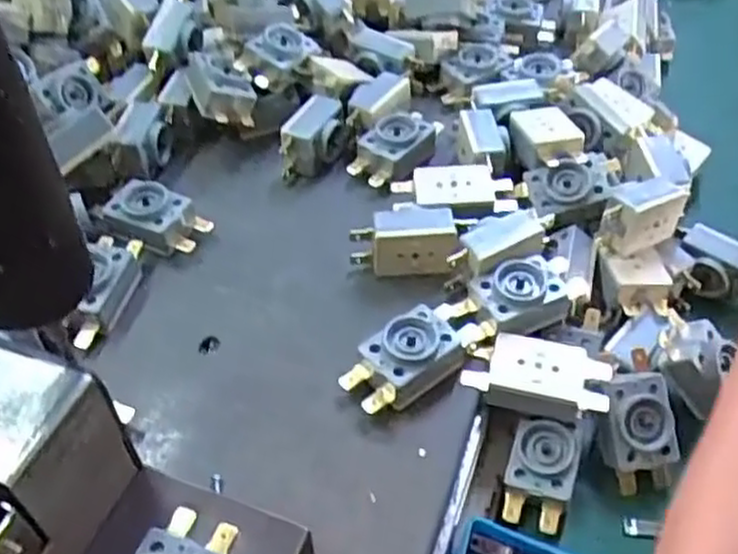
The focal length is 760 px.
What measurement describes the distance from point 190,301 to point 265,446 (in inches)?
3.45

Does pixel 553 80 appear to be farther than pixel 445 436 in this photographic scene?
Yes

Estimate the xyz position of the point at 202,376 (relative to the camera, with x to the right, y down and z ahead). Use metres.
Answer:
(-0.072, 0.043, 0.326)

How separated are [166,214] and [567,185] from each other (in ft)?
0.640

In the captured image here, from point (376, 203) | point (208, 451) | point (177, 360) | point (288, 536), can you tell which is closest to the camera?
point (288, 536)

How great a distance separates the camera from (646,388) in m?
0.319

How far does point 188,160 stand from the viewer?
424mm

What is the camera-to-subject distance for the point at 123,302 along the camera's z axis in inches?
13.63

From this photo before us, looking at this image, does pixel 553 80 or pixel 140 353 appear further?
pixel 553 80

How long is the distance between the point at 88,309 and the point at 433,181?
0.171 metres

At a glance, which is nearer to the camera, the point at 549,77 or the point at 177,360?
the point at 177,360

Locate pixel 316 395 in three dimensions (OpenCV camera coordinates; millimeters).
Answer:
(-22, 49, 315)

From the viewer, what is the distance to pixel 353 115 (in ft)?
1.352

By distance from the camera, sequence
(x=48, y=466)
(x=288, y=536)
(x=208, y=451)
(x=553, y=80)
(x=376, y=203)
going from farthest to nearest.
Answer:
1. (x=553, y=80)
2. (x=376, y=203)
3. (x=208, y=451)
4. (x=288, y=536)
5. (x=48, y=466)

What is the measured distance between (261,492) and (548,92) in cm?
26.4

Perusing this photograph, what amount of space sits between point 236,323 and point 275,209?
76mm

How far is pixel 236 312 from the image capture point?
0.351 m

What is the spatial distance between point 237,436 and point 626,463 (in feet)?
0.528

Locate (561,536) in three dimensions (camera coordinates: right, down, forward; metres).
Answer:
(0.079, 0.106, 0.310)

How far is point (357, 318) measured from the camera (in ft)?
1.115

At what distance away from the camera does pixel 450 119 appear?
43.8 centimetres

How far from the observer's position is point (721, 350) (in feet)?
1.092

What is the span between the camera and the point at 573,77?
1.438 ft
